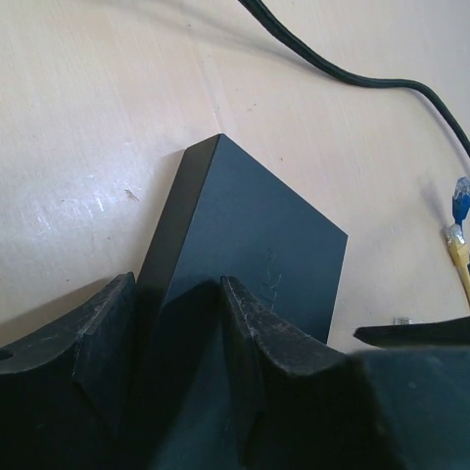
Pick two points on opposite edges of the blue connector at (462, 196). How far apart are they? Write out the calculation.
Actual span ≈ 4.0 cm
Endpoints: (462, 176), (462, 221)
Span in the image = 221 - 176 = 45 px
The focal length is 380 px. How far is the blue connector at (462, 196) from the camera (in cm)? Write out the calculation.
Distance from the camera = focal length × actual span / span in the image = 380 × 4.0 / 45 = 33.8 cm
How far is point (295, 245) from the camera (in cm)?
17.2
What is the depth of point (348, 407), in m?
0.038
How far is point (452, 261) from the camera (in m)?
0.353
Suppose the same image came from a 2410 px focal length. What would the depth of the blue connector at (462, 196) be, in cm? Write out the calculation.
Distance from the camera = focal length × actual span / span in the image = 2410 × 4.0 / 45 = 214.2 cm
